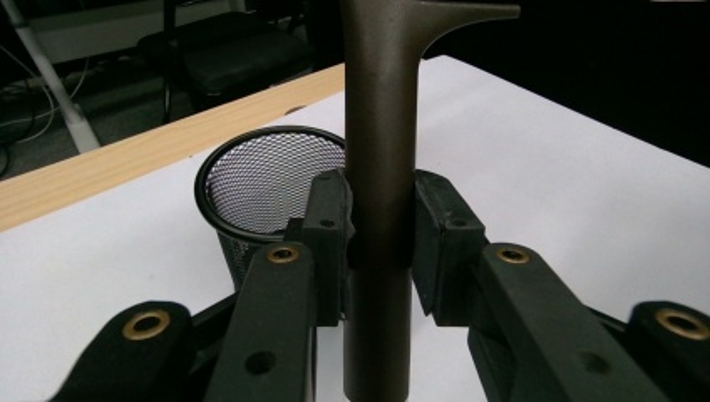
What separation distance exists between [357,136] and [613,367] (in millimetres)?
69

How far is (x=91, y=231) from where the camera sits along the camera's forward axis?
0.281m

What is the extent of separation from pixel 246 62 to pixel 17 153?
1.005 m

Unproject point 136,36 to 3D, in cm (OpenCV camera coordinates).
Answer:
(-81.8, -61.9, 135.1)

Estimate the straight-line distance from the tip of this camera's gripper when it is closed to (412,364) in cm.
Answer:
15.1

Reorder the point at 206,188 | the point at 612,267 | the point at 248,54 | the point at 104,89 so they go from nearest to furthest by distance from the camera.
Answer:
the point at 206,188 → the point at 612,267 → the point at 248,54 → the point at 104,89

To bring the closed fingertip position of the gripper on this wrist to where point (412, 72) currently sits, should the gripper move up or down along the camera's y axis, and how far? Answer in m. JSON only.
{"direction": "up", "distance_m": 0.034}

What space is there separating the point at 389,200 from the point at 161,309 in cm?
5.7

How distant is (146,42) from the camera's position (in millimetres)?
1026

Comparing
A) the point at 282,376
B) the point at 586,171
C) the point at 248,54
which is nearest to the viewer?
the point at 282,376

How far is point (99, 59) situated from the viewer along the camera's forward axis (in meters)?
1.711

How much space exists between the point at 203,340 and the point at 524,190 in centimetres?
33.2

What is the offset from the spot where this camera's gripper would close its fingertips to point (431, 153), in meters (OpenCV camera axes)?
(0.068, -0.051, 0.259)

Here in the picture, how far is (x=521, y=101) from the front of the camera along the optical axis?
1.486ft

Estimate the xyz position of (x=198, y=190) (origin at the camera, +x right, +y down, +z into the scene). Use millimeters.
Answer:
(-78, -6, 180)

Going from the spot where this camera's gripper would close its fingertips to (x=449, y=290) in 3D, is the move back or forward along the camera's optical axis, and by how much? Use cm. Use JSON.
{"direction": "back", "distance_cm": 3.1}

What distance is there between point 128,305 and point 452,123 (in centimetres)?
35.0

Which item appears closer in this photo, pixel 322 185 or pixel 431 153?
pixel 322 185

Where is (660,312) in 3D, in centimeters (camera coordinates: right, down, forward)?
(5.2, 1.9, 6.2)

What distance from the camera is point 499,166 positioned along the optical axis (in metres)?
0.362

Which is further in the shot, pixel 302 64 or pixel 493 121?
pixel 302 64

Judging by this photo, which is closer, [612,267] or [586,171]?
[612,267]

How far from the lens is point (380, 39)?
8.7 cm

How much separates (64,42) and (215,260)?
144.6 centimetres

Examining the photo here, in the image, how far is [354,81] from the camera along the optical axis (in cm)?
9.2

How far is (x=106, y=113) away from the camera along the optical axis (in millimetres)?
1498

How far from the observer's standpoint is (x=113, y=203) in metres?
0.304
